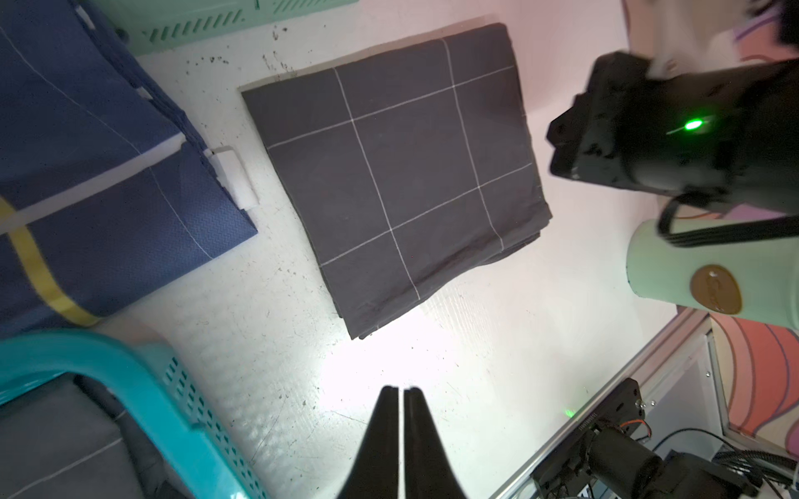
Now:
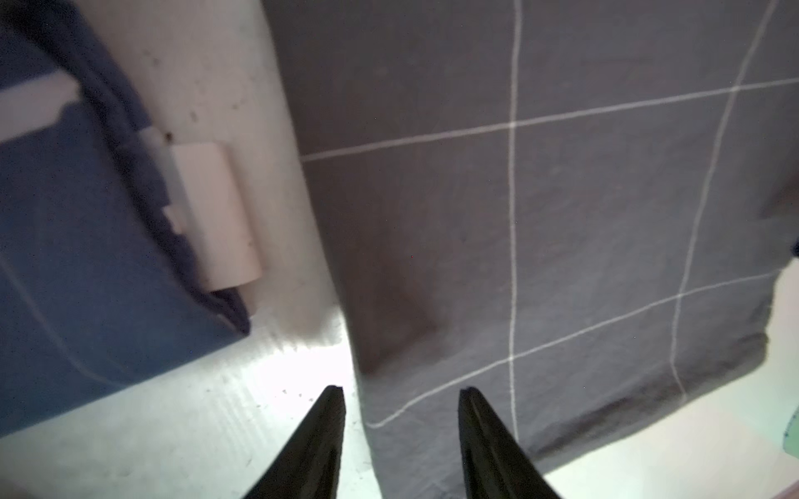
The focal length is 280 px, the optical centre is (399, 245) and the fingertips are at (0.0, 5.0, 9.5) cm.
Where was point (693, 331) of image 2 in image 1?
[497, 206]
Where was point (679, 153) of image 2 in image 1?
[440, 118]
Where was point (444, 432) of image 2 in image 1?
[365, 271]
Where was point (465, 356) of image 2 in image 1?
[364, 230]
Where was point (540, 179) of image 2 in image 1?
[374, 140]
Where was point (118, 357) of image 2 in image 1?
[214, 237]
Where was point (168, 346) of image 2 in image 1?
[233, 233]
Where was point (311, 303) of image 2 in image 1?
[285, 219]
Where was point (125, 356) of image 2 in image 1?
[216, 236]
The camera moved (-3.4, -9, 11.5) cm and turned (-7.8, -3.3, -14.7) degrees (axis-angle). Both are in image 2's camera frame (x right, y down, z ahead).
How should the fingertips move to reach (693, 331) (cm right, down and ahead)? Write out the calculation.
Same point in image 1: (497, 206)
Lens distortion: small
Without the rotation = (497, 206) rotated by (7.8, 3.3, 14.7) degrees = (530, 195)
Disparity in x = 530 - 693 = -163 px
Pixels from centre = 530 - 399 = 131 px
Depth = (focal length * move right - pixels from centre * move ahead) / disparity = (280 * (-3.4) - 131 * 11.5) / (-163) = (-952 - 1506.5) / (-163) = -2458.5 / (-163) = 15.1 cm
Right of the camera ≈ 15.9 cm
Down from the camera ≈ 4.4 cm
Offset = (right, down, depth) - fingertips = (15.9, 4.4, 15.1) - (0.0, 5.0, 9.5) = (15.9, -0.6, 5.6) cm
Would the fingertips close on that exact spot? no
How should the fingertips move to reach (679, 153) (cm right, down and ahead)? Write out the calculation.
Same point in image 1: (440, 118)
Lens distortion: small
Without the rotation = (440, 118) rotated by (7.8, 3.3, 14.7) degrees = (499, 85)
Disparity in x = 499 - 679 = -180 px
Pixels from centre = 499 - 399 = 100 px
Depth = (focal length * move right - pixels from centre * move ahead) / disparity = (280 * (-3.4) - 100 * 11.5) / (-180) = (-952 - 1150) / (-180) = -2102 / (-180) = 11.7 cm
Right of the camera ≈ 11.7 cm
Down from the camera ≈ -3.6 cm
Offset = (right, down, depth) - fingertips = (11.7, -3.6, 11.7) - (0.0, 5.0, 9.5) = (11.7, -8.6, 2.2) cm
Would the fingertips close on that exact spot? no
